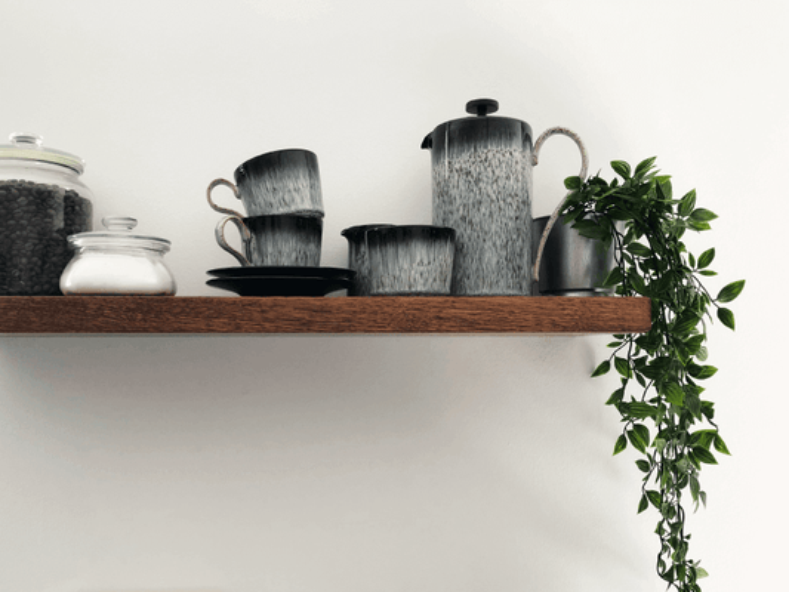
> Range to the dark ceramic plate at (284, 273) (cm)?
Around 67.8 centimeters
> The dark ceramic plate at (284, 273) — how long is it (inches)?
Around 6.2 inches
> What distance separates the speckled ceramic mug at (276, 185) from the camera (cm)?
Around 72.4 centimeters
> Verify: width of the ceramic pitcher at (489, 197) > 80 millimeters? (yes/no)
Yes
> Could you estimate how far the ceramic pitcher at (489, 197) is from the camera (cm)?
Around 71.9 centimeters
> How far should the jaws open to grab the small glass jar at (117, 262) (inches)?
Around 3.9 inches
